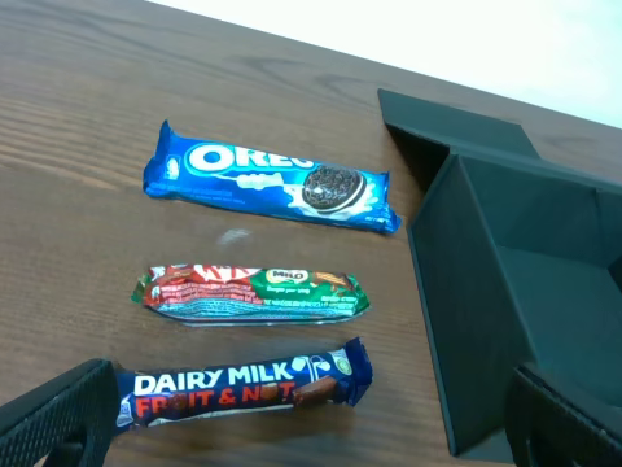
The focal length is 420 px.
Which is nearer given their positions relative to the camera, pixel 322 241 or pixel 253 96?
pixel 322 241

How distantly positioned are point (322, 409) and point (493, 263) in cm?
12.4

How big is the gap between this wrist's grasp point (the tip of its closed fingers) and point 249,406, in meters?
0.124

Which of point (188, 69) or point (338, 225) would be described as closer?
point (338, 225)

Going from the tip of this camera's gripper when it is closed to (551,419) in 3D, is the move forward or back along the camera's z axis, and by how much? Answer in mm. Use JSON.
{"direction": "back", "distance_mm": 18}

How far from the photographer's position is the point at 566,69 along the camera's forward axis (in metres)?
0.595

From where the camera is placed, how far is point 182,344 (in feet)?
0.771

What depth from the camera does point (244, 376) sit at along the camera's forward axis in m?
0.201

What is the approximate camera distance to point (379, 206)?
1.017 ft

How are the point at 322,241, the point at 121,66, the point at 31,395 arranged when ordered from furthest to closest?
the point at 121,66 > the point at 322,241 > the point at 31,395

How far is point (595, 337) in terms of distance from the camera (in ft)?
1.050

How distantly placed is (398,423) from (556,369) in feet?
0.435

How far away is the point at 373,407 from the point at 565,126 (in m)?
0.548

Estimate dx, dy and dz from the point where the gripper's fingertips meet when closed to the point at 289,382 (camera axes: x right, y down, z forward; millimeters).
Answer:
(-9, 39, 111)

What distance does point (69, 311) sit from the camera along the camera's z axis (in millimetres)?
231

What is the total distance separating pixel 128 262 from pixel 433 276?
8.06 inches

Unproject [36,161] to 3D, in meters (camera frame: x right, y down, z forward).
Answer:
(-0.198, -0.052, 0.299)

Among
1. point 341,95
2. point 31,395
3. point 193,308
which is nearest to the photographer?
point 31,395

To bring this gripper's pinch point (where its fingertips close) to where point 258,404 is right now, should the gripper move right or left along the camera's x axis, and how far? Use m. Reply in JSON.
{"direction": "left", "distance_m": 0.024}

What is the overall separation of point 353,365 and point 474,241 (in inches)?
4.16

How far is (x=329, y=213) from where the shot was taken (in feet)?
1.016

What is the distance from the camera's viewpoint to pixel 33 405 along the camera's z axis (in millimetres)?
69

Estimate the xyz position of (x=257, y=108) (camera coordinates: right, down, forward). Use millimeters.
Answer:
(-54, -125, 422)

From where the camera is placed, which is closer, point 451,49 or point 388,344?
point 388,344

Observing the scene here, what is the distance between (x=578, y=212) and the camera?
12.91 inches

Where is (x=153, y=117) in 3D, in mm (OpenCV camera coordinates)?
(-139, -102, 369)

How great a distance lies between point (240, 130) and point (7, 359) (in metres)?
0.256
